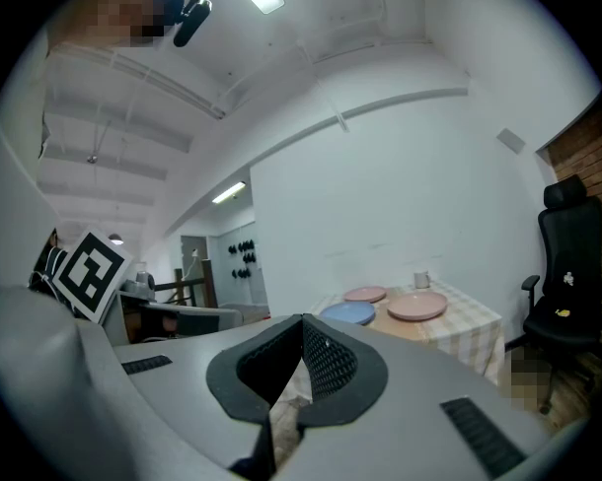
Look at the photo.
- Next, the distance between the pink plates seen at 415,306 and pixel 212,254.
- About 519.4 cm.
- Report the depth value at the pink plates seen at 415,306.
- About 51.0 cm.
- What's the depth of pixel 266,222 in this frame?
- About 135.6 cm.
